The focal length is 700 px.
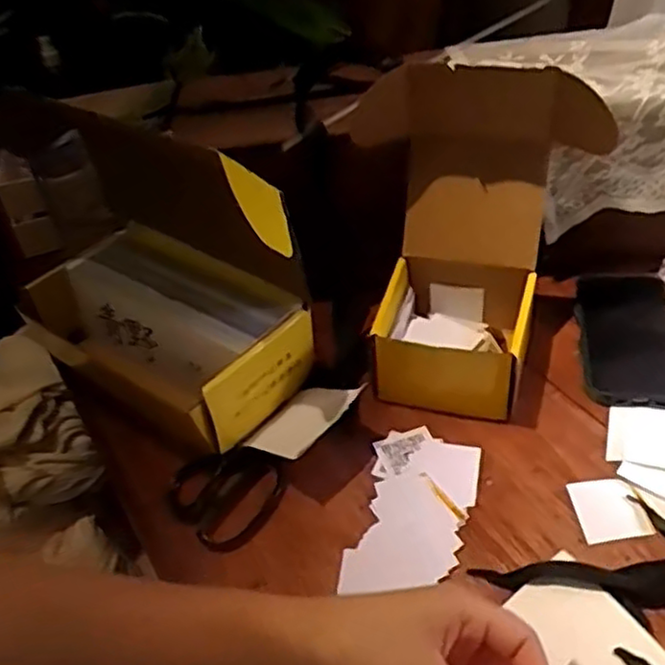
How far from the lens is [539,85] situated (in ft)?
1.64

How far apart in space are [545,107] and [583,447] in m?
0.25

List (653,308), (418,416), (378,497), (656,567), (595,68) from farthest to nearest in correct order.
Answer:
(653,308) → (595,68) → (418,416) → (378,497) → (656,567)

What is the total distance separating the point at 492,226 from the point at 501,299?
2.47 inches

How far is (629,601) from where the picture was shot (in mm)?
418

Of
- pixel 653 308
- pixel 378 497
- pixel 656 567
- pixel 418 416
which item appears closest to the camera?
pixel 656 567

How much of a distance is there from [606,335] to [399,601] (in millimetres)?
482

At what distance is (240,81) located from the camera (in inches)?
25.56

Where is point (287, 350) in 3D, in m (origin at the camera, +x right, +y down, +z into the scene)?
(-0.034, 0.014, 0.535)

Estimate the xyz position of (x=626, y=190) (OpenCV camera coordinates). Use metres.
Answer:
(0.256, -0.124, 0.607)

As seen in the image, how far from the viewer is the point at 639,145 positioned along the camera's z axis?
58.4 centimetres

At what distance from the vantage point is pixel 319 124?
57.2cm

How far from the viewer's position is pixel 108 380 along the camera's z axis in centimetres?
60.6

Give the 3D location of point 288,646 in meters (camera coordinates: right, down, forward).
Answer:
(-0.021, 0.151, 0.339)

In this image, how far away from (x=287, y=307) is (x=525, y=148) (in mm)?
222

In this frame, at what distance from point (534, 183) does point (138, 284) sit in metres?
0.33

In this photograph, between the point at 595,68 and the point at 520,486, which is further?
the point at 595,68

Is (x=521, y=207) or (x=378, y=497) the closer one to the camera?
(x=378, y=497)

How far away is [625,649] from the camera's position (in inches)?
15.44

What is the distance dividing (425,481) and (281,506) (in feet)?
0.34

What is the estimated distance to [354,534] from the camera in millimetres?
475

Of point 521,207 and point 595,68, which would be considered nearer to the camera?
point 521,207

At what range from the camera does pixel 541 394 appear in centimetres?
55.4
